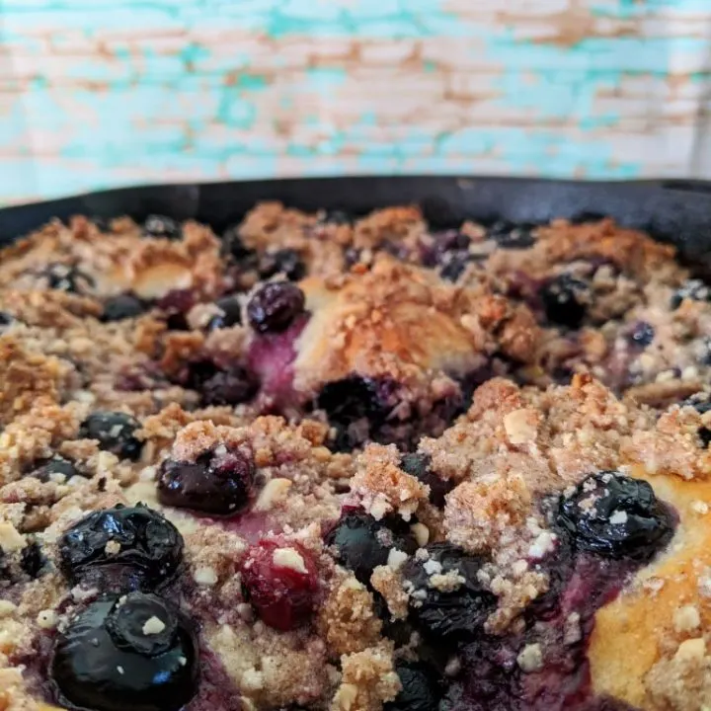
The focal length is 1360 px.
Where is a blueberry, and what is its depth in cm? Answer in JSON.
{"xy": [121, 549], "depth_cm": 15.5}
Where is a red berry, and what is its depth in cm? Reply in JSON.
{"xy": [280, 583], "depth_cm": 15.4}
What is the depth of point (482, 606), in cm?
15.4
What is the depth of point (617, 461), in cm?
16.9
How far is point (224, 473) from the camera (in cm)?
16.8
